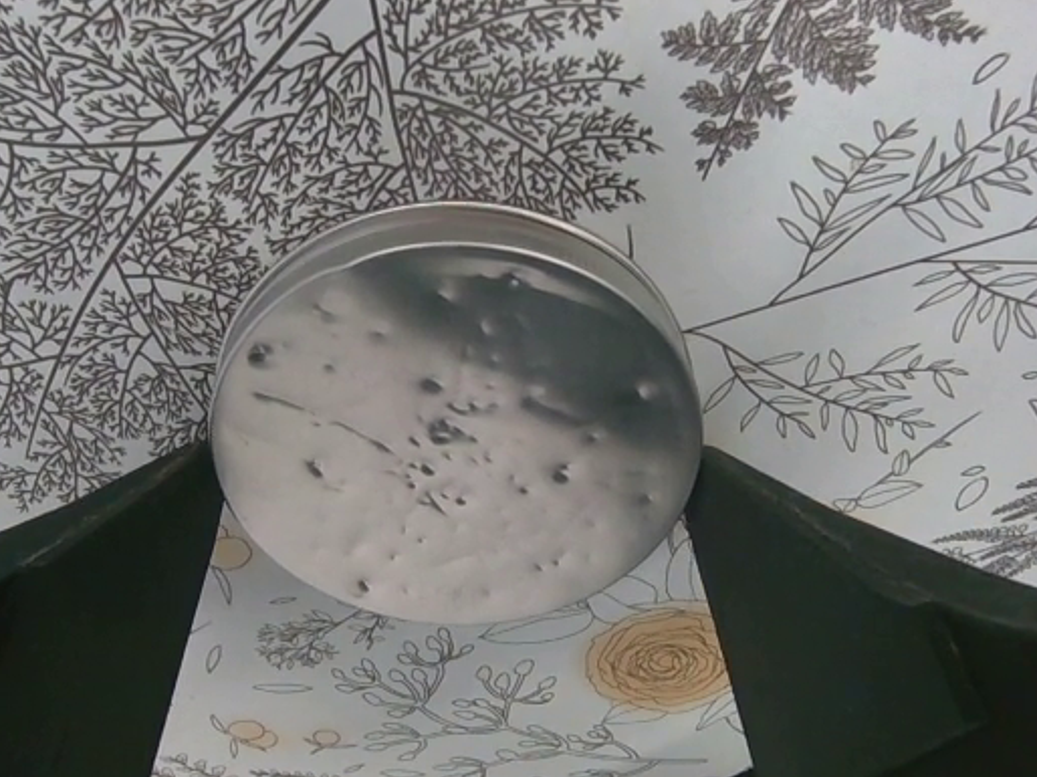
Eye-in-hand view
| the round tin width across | 0.08 metres |
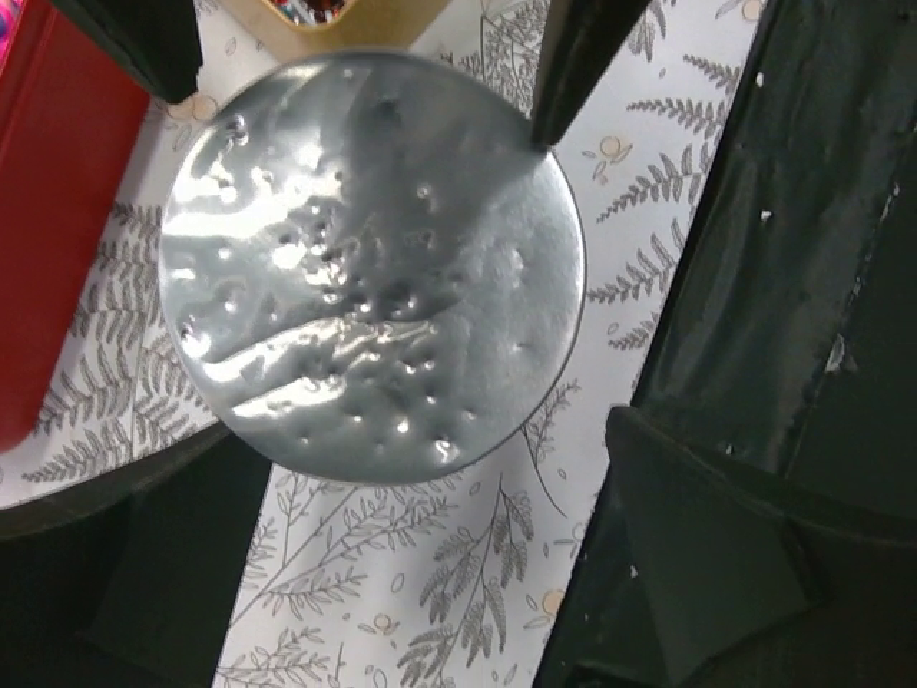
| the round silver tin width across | 0.08 metres |
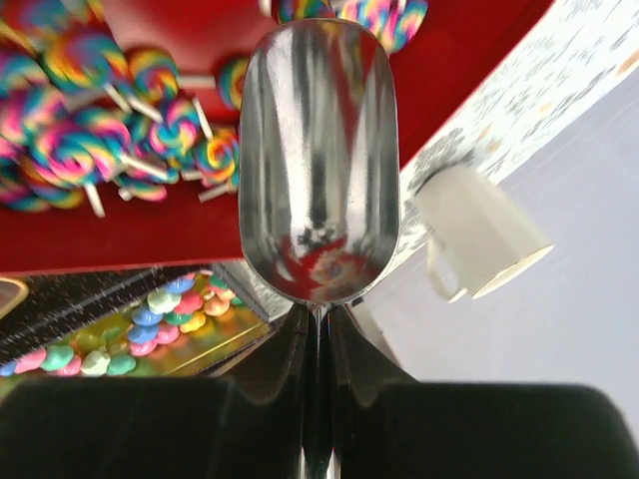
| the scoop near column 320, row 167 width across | 0.05 metres |
